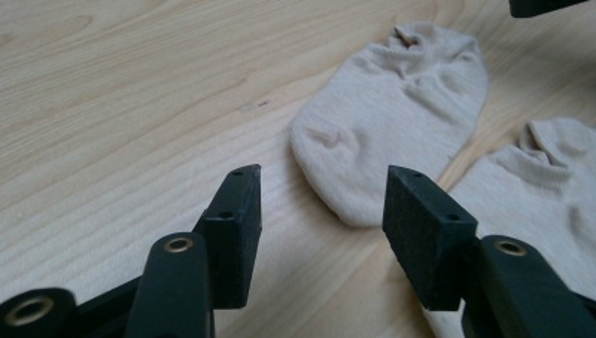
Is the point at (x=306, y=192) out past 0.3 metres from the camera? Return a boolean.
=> false
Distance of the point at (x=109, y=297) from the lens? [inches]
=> 2.5 inches from the camera.
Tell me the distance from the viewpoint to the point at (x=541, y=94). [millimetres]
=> Close to 220 millimetres.
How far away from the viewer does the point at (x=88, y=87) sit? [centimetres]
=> Roughly 16.7 centimetres from the viewpoint.
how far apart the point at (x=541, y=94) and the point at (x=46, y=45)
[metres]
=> That's roughly 0.309 metres.
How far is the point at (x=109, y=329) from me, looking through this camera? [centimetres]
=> Depth: 6.0 centimetres.
